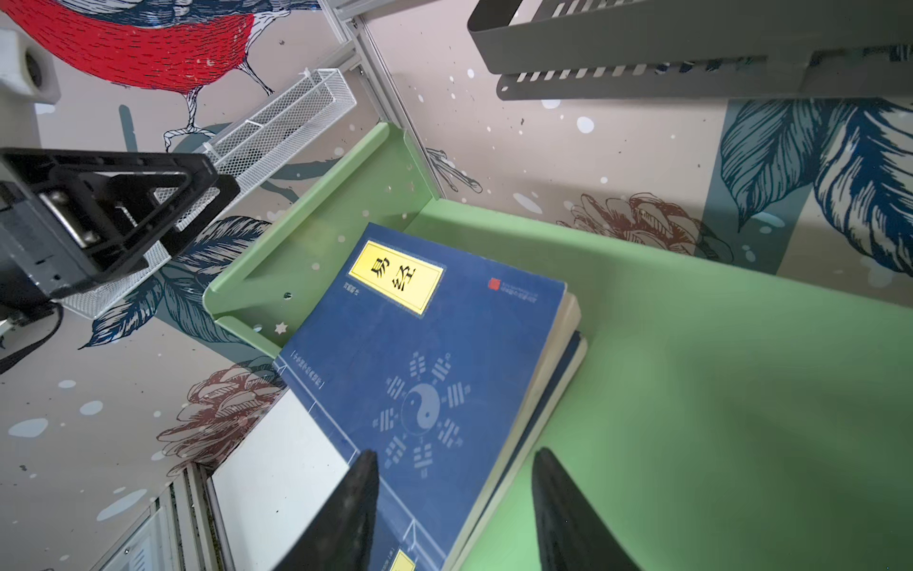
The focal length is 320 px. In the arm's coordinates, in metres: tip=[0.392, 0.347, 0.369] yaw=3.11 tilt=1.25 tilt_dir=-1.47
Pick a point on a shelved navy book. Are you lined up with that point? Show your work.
Shelved navy book: pixel (432, 341)
Going straight down, the gripper lands at: (514, 512)
Gap right in the image ≈ -0.030 m
Gap up in the image ≈ 0.075 m
Image right, in the arm's axes = (cos(yaw), sin(yaw)) = (cos(3.11), sin(3.11)) = (-1.000, 0.032)
Image up, in the arm's axes = (-sin(yaw), cos(yaw)) = (-0.032, -1.000)
Move = gap right × image right + gap up × image up = -0.030 × (-1.000, 0.032) + 0.075 × (-0.032, -1.000) = (0.028, -0.076) m
Target = tip + move = (0.392, 0.347) + (0.028, -0.076) = (0.420, 0.271) m
Distance to move = √(0.028² + (-0.076)²) = 0.081 m
Lined up (within 0.02 m)? 0.081 ≥ 0.02, so no
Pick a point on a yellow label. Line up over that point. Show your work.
Yellow label: pixel (391, 272)
Going straight down, the gripper lands at: (514, 512)
Gap right in the image ≈ -0.062 m
Gap up in the image ≈ 0.133 m
Image right, in the arm's axes = (cos(yaw), sin(yaw)) = (cos(3.11), sin(3.11)) = (-1.000, 0.032)
Image up, in the arm's axes = (-sin(yaw), cos(yaw)) = (-0.032, -1.000)
Move = gap right × image right + gap up × image up = -0.062 × (-1.000, 0.032) + 0.133 × (-0.032, -1.000) = (0.058, -0.135) m
Target = tip + move = (0.392, 0.347) + (0.058, -0.135) = (0.450, 0.212) m
Distance to move = √(0.058² + (-0.135)²) = 0.147 m
Already lined up (within 0.02 m)? 0.147 ≥ 0.02, so no
